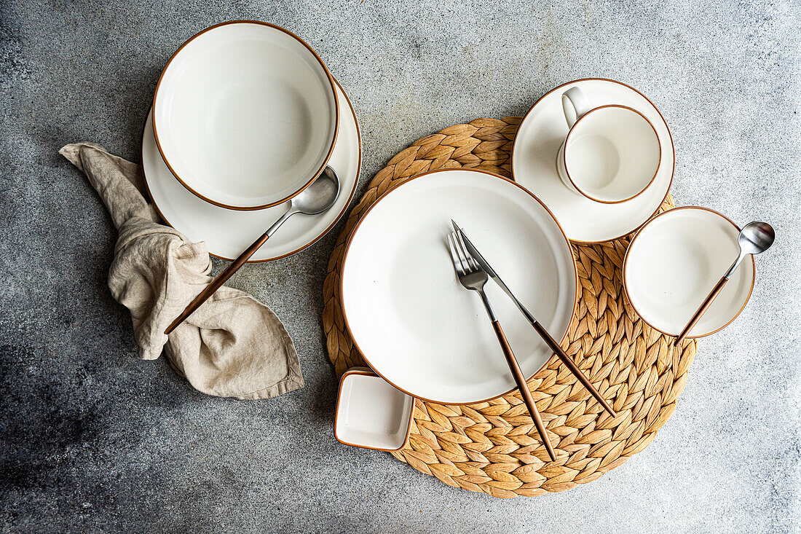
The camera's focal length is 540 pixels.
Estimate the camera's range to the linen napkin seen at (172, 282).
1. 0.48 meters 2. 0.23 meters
1
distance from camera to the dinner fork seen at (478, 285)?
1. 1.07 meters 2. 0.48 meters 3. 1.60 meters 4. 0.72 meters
2
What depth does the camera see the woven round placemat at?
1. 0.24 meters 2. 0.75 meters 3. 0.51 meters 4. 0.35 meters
3
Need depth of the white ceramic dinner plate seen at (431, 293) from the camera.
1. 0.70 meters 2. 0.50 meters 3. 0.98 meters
2
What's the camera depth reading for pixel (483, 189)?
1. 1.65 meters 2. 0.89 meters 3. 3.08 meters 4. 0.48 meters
4
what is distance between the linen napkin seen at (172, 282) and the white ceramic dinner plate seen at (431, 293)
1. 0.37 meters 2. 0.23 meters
2
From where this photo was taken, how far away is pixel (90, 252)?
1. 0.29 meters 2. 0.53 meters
2
